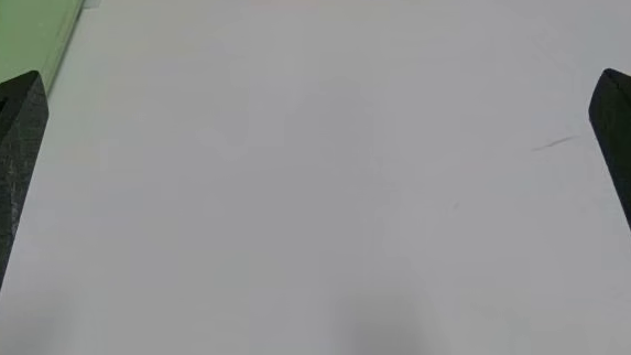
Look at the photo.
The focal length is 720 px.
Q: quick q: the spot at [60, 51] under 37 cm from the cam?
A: Yes
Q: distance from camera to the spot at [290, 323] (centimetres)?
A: The spot at [290, 323] is at a depth of 22 cm.
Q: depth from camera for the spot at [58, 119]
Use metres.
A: Along the camera's viewing axis, the spot at [58, 119] is 0.27 m out.
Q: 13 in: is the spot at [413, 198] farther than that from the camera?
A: No
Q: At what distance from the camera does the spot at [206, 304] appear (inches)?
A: The distance between the lens and the spot at [206, 304] is 9 in.
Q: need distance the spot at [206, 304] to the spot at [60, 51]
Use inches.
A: Straight-line distance, the spot at [206, 304] to the spot at [60, 51]: 5 in.
